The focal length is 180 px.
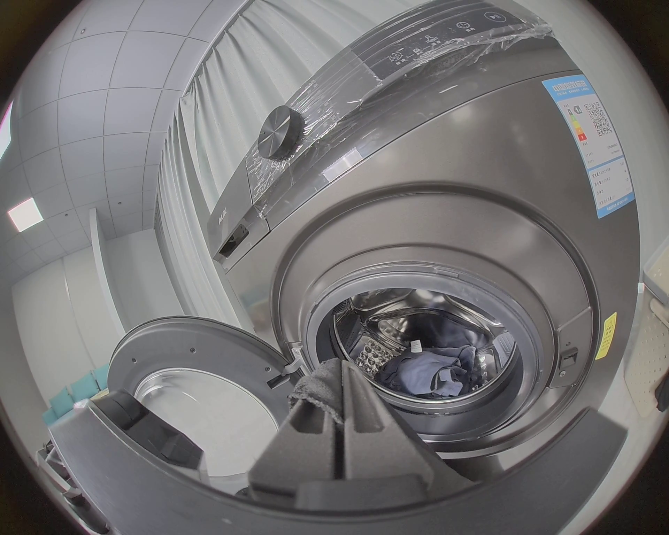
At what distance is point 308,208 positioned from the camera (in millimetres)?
184

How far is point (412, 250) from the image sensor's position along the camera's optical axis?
0.514ft

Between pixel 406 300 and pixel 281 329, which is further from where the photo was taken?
pixel 406 300

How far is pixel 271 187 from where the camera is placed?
191 mm

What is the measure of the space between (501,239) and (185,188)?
181.6 cm

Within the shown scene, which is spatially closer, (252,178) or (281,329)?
(252,178)

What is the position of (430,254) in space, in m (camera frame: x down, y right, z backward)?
(-0.011, 0.084, -0.148)

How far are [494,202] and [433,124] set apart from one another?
0.239ft

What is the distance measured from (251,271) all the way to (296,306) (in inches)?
3.85

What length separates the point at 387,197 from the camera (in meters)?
0.147

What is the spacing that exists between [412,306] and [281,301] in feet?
1.188

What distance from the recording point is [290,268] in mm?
244

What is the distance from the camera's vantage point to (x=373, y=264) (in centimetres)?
18.1

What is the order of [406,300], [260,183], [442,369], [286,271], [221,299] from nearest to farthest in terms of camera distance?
[260,183] → [286,271] → [442,369] → [406,300] → [221,299]

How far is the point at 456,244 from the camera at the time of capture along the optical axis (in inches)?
5.23

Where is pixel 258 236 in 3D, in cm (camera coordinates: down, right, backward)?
(-4.3, -10.7, -24.2)

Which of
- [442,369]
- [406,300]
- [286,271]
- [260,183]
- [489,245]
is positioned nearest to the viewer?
[489,245]

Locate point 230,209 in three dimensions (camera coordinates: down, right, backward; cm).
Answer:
(-9.3, -16.9, -25.9)

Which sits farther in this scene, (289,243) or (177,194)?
(177,194)

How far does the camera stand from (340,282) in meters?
0.203

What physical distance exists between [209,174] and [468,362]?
5.812ft

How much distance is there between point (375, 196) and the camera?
0.151 metres

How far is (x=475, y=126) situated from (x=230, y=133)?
1.374 metres
